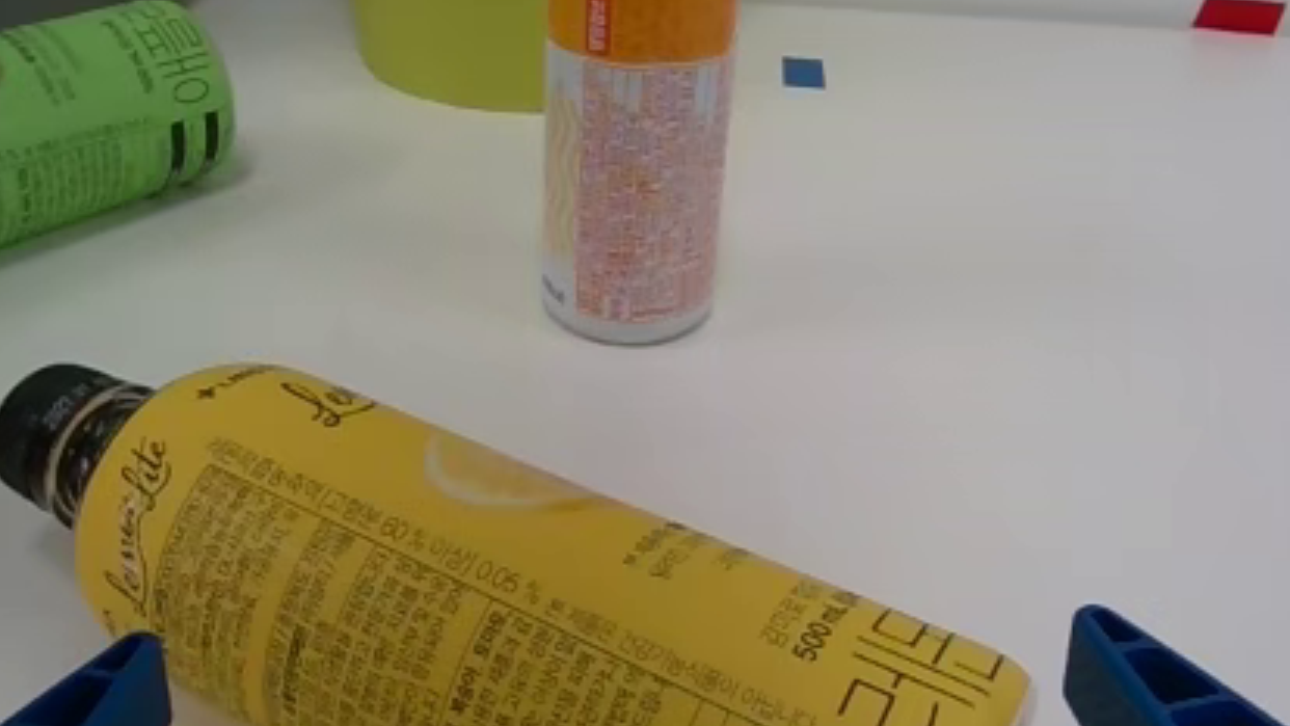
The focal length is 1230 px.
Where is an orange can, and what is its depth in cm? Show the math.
Position in the image: (640, 98)
Opposite edges: (545, 91), (732, 95)
Size in the image = √((732 - 545)² + (95 - 91)²) = 187 px
Physical size ≈ 5.0 cm
Depth = focal length × physical size / size in the image = 1230 × 5.0 / 187 = 32.9 cm
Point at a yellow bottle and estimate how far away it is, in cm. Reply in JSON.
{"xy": [531, 705], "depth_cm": 18.0}
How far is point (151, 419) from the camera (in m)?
0.22
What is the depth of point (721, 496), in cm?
30.5
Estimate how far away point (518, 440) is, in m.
0.32
